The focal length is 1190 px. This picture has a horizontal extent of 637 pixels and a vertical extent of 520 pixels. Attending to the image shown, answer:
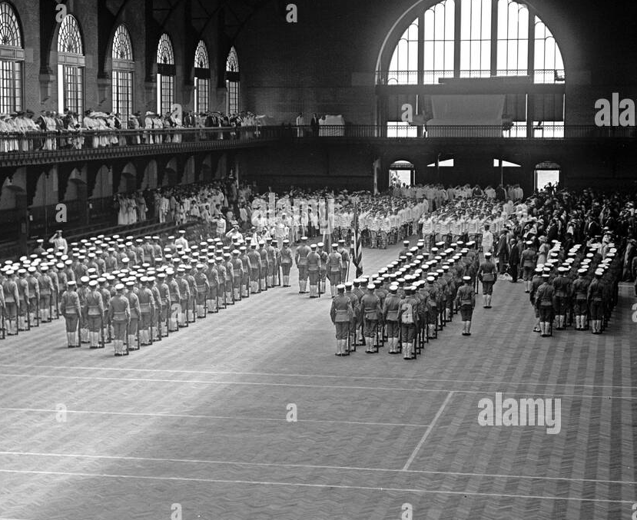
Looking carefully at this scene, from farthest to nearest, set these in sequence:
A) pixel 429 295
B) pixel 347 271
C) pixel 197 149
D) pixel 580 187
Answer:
pixel 580 187, pixel 197 149, pixel 347 271, pixel 429 295

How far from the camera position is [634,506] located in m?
16.0

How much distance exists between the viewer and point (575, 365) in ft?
84.8

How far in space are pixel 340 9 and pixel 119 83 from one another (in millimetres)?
19239

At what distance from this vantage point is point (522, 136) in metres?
67.0

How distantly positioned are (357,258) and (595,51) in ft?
108

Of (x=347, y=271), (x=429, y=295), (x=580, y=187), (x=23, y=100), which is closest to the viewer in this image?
(x=429, y=295)

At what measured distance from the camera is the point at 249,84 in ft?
234

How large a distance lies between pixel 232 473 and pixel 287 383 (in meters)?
6.28

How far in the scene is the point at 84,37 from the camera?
49783mm

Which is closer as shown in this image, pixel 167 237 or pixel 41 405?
pixel 41 405

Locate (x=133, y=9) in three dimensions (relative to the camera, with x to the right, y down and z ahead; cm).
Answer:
(-859, -1162, 5514)

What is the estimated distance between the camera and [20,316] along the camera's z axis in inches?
1168

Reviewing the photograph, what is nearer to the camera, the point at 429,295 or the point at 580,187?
the point at 429,295

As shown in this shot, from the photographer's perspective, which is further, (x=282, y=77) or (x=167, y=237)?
(x=282, y=77)

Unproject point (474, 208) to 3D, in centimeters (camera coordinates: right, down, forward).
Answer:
(642, -212, 4932)

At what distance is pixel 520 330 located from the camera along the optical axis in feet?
99.8

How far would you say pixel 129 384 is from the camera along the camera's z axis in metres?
23.7

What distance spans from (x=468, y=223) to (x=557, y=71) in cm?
2368

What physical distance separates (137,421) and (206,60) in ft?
156

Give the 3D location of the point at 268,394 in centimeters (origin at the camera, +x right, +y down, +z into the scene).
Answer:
(-95, 257, 2284)

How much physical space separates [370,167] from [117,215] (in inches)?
835

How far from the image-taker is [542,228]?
4431cm
